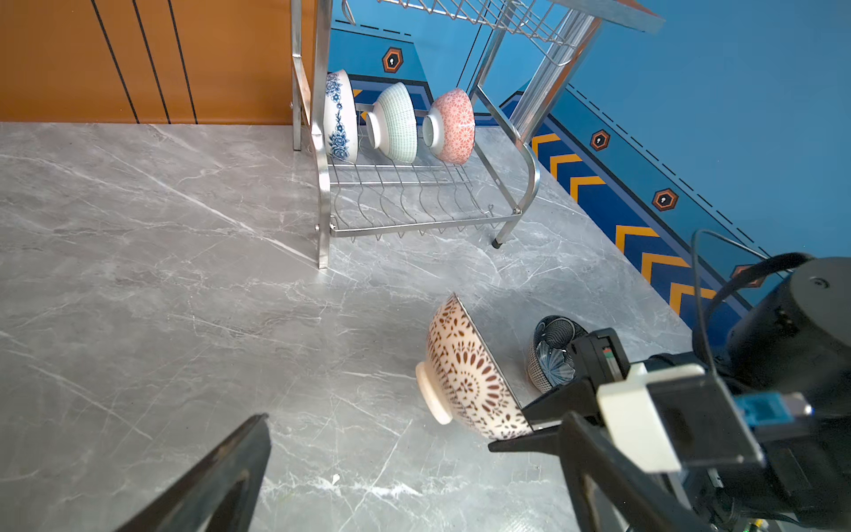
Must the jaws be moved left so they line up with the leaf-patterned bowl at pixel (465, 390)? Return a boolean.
false

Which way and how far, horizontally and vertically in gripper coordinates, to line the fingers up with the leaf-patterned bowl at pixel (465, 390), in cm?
right 3.3, down 7.5

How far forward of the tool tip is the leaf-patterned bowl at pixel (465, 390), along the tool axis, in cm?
8.0

